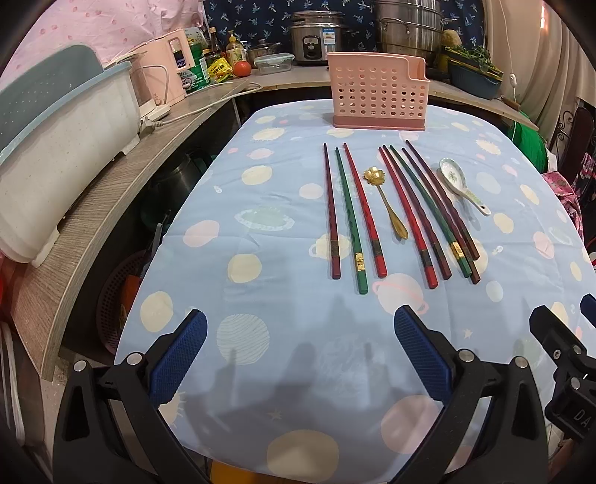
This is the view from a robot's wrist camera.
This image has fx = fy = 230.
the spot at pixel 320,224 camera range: 24.2 cm
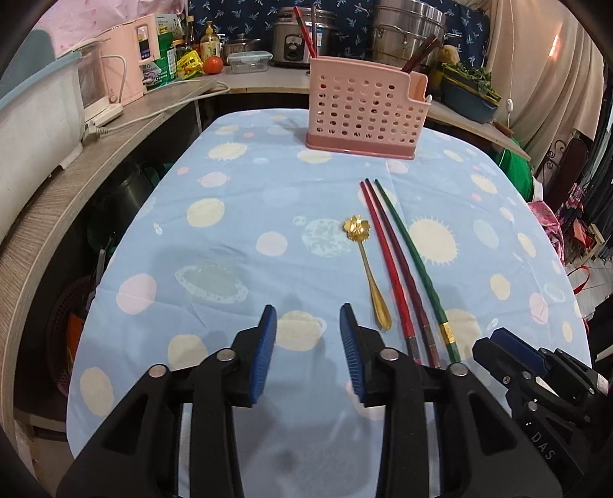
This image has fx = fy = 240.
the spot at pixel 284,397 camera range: 14.0 cm
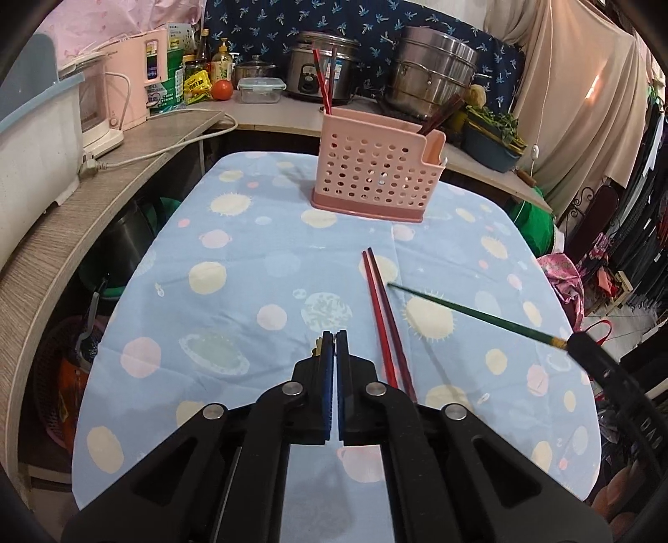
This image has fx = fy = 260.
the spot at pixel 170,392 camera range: 17.2 cm
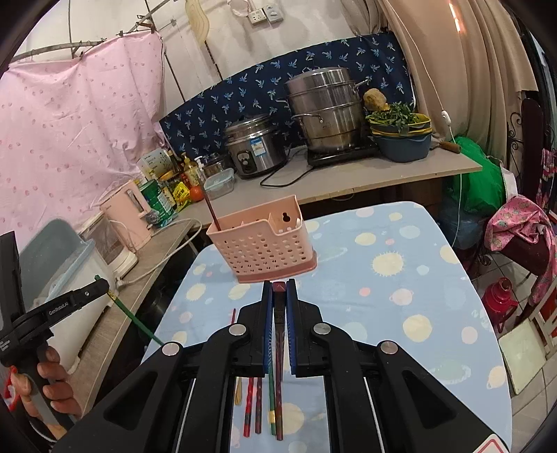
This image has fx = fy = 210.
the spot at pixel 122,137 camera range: 82.6 cm
